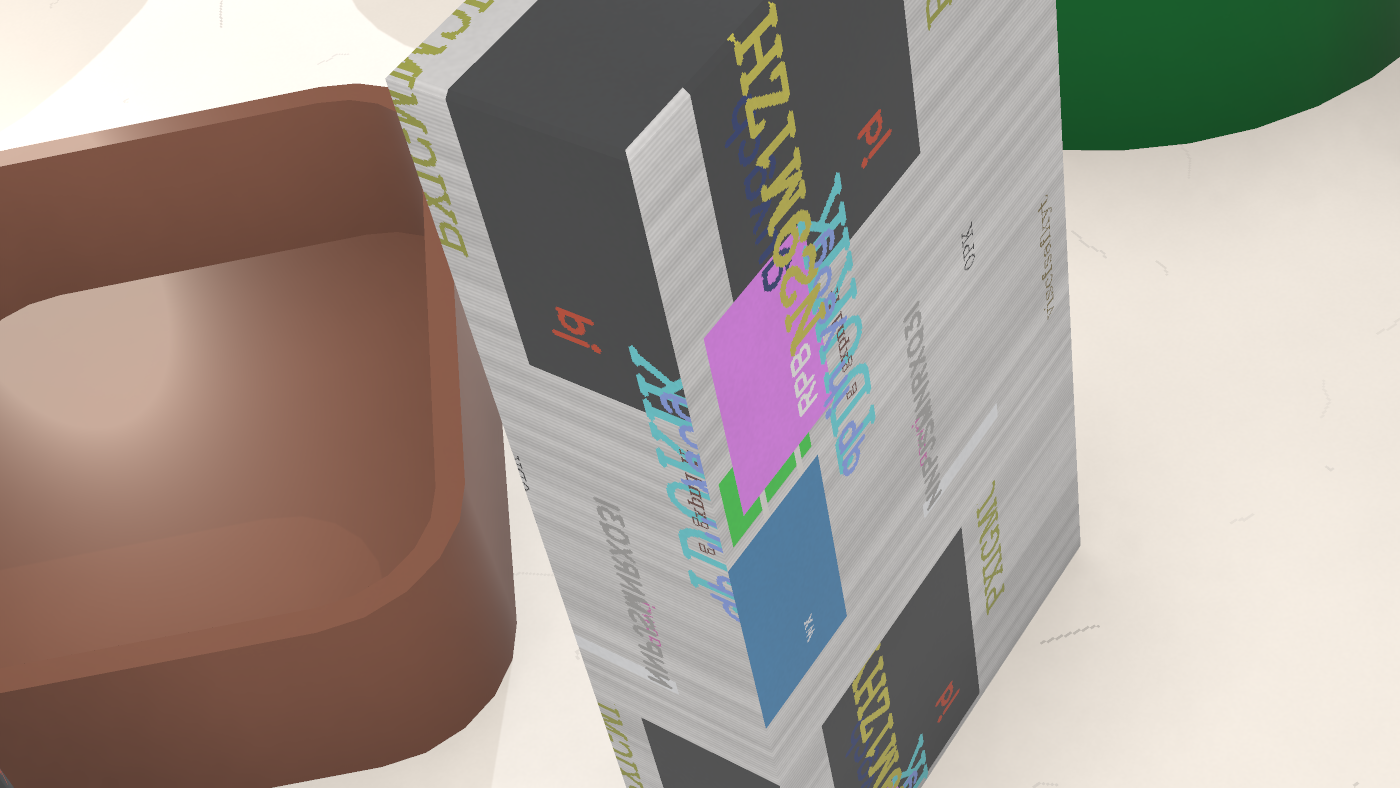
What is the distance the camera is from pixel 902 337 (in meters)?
0.297

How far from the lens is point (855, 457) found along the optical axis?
0.297m

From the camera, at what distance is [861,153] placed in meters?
0.268

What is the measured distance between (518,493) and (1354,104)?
194mm

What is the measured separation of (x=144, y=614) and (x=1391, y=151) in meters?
0.266

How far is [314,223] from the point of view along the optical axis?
47.2 centimetres

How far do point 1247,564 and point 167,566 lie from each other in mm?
203

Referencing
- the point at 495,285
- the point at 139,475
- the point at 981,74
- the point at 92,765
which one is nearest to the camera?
the point at 495,285

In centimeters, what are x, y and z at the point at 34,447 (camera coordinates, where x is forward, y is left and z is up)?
(44.8, 13.7, -1.1)

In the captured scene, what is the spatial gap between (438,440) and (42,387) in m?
0.123

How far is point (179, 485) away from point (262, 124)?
0.077 m

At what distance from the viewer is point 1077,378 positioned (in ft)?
1.379

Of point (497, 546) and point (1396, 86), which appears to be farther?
point (1396, 86)

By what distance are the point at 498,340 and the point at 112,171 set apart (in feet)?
0.704

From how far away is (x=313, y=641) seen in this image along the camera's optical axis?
0.357 meters

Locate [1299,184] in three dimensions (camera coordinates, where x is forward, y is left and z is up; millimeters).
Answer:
(446, -123, 43)

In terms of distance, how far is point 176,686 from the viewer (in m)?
0.362

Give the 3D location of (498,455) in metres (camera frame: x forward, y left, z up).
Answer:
(0.421, 0.039, -0.012)

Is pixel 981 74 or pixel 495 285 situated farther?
pixel 981 74

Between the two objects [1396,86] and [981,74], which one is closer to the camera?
[981,74]

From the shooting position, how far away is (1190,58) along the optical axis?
0.441 metres

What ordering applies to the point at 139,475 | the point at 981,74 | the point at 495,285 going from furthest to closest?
the point at 139,475 > the point at 981,74 > the point at 495,285

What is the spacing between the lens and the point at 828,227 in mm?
267
